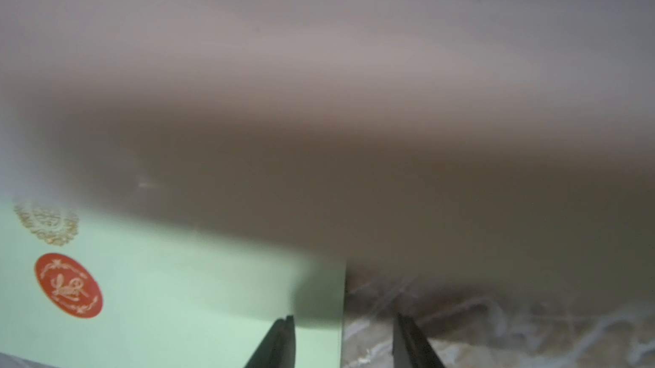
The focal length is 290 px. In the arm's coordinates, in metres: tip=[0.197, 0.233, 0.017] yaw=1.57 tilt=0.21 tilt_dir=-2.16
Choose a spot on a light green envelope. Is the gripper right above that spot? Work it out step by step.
Light green envelope: pixel (196, 294)
Going straight down, the gripper lands at: (348, 319)
Gap right in the picture ≈ -0.059 m
Gap up in the picture ≈ 0.002 m
Picture right, in the arm's axes = (cos(yaw), sin(yaw)) = (cos(1.57), sin(1.57)) = (0.001, 1.000)
Picture up, in the arm's axes = (-sin(yaw), cos(yaw)) = (-1.000, 0.001)
Move = gap right × picture right + gap up × picture up = -0.059 × (0.001, 1.000) + 0.002 × (-1.000, 0.001) = (-0.002, -0.059) m
Goal = tip + move = (0.197, 0.233) + (-0.002, -0.059) = (0.195, 0.174) m
Length of the move = √((-0.002)² + (-0.059)²) = 0.059 m
Lined up (within 0.02 m)? 0.059 ≥ 0.02, so no
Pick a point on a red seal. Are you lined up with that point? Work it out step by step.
Red seal: pixel (69, 285)
Going straight down, the gripper lands at: (348, 319)
Gap right in the picture ≈ -0.116 m
Gap up in the picture ≈ -0.002 m
Picture right, in the arm's axes = (cos(yaw), sin(yaw)) = (cos(1.57), sin(1.57)) = (0.001, 1.000)
Picture up, in the arm's axes = (-sin(yaw), cos(yaw)) = (-1.000, 0.001)
Move = gap right × picture right + gap up × picture up = -0.116 × (0.001, 1.000) + (-0.002) × (-1.000, 0.001) = (0.002, -0.116) m
Goal = tip + move = (0.197, 0.233) + (0.002, -0.116) = (0.199, 0.117) m
Length of the move = √(0.002² + (-0.116)²) = 0.116 m
Lined up (within 0.02 m)? 0.116 ≥ 0.02, so no
